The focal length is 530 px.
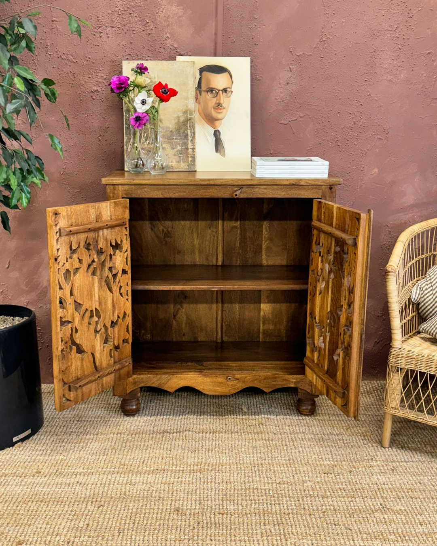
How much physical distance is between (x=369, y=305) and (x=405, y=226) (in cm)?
42

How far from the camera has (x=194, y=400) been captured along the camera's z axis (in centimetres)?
247

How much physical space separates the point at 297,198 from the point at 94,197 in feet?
3.11

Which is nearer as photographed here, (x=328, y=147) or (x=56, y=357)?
(x=56, y=357)

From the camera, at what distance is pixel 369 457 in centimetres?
201

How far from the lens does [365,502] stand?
176 cm

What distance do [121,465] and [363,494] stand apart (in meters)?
0.86

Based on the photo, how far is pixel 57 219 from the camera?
1.84 m

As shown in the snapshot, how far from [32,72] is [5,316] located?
1.07 metres

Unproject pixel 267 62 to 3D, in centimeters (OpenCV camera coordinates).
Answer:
(22, -94, 236)

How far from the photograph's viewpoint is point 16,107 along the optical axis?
167 cm

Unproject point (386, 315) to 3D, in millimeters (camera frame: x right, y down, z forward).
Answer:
(839, 213, 2643)

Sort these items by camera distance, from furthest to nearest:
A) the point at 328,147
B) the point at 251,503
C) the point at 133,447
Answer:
the point at 328,147
the point at 133,447
the point at 251,503

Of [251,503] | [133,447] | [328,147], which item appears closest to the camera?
[251,503]

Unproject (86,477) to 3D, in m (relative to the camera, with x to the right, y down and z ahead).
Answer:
(-0.47, 0.73, 1.88)

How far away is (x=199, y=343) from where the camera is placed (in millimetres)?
2598

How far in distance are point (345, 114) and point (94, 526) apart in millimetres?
1956

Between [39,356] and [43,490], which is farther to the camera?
[39,356]

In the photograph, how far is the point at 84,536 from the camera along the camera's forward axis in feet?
5.22

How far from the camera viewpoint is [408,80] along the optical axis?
2398 mm

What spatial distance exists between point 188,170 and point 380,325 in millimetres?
1228

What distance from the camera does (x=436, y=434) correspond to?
7.18 feet

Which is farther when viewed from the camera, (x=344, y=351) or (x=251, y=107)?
(x=251, y=107)
